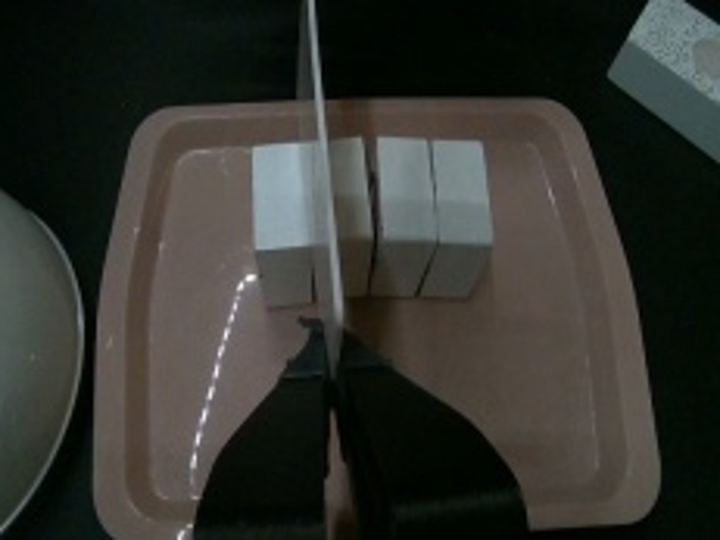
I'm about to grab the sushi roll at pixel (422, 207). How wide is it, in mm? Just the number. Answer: 20
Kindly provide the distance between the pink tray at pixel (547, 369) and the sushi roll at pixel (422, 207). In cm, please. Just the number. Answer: 7.6
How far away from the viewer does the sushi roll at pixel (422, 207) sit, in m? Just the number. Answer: 0.177
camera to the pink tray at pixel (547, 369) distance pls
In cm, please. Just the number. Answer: 20.0
